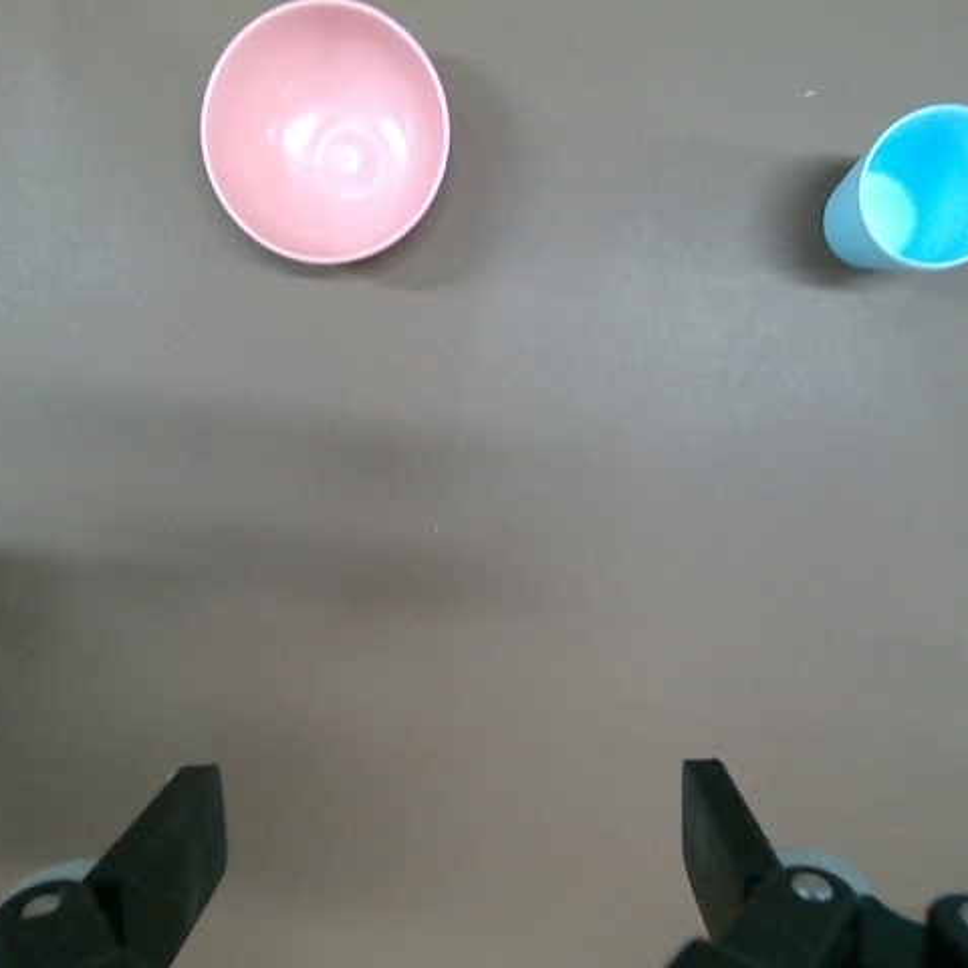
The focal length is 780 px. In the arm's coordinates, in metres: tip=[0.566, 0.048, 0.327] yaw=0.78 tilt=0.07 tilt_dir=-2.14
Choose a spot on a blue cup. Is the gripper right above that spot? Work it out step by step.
Blue cup: pixel (926, 202)
Spot straight below the gripper: (521, 513)
Offset right in the picture ≈ 0.231 m
Offset up in the picture ≈ 0.178 m
Picture right, in the arm's axes = (cos(yaw), sin(yaw)) = (cos(0.78), sin(0.78)) = (0.711, 0.703)
Picture up, in the arm's axes = (-sin(yaw), cos(yaw)) = (-0.703, 0.711)
Move = offset right · picture right + offset up · picture up = 0.231 · (0.711, 0.703) + 0.178 · (-0.703, 0.711) = (0.039, 0.289) m
Goal = tip + move = (0.566, 0.048) + (0.039, 0.289) = (0.605, 0.337) m
Distance to move = √(0.039² + 0.289²) = 0.292 m
Lined up (within 0.02 m)? 0.292 ≥ 0.02, so no
